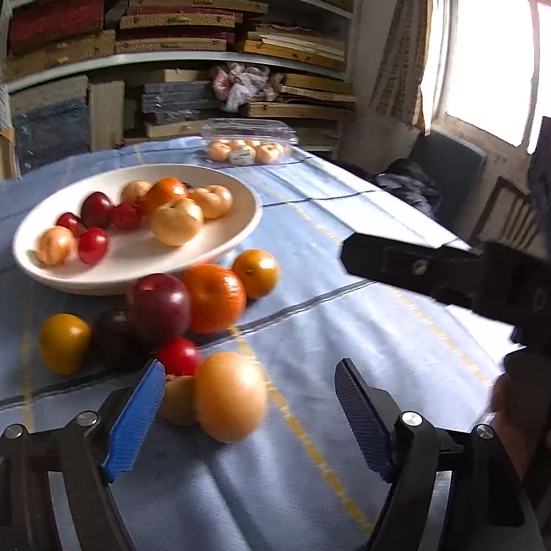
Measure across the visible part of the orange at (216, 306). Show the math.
True size: about 4.2 cm
Endpoints: (210, 264), (220, 330)
Size in pixels = sqrt((220 - 210)^2 + (330 - 264)^2) = 67 px
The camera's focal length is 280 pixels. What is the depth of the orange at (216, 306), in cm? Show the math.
Distance from the camera = focal length * true size / size in pixels = 280 * 4.2 / 67 = 17.6 cm
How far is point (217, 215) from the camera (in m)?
0.280
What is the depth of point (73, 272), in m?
0.203
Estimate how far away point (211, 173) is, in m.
0.333
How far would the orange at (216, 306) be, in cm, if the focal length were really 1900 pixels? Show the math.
Distance from the camera = focal length * true size / size in pixels = 1900 * 4.2 / 67 = 119.1 cm
